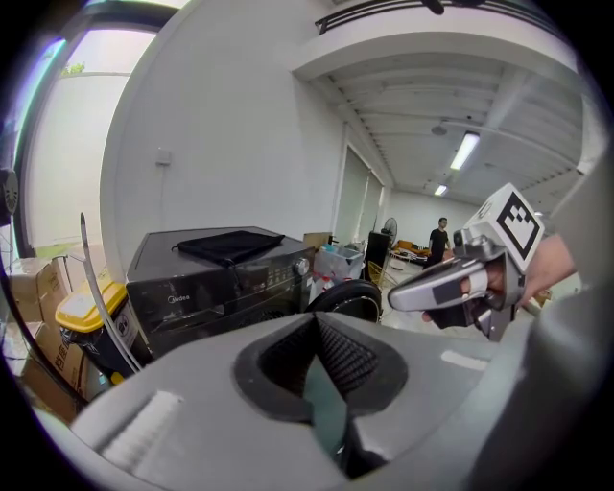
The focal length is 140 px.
What depth would a depth sensor at the camera report for point (376, 200)? Roughly is fine.
Approximately 4.3 m.
Based on this photo, what's the distance between point (312, 117) and the machine at (212, 283)? Roughly is fine.
Approximately 1.8 m.
Give me the range from the camera to point (229, 193). Roughly is fine.
Approximately 0.9 m.
